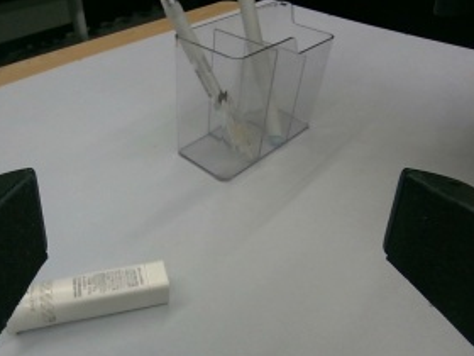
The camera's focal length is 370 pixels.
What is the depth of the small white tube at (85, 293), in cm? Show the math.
Actual span ≈ 2.3 cm
Edge pixels: (82, 276), (90, 317)
Apparent span = √((90 - 82)² + (317 - 276)²) = 42 px
Depth = focal length × actual span / apparent span = 370 × 2.3 / 42 = 20.3 cm
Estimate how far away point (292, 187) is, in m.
0.29
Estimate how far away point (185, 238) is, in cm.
25.5
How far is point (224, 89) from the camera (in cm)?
24.7
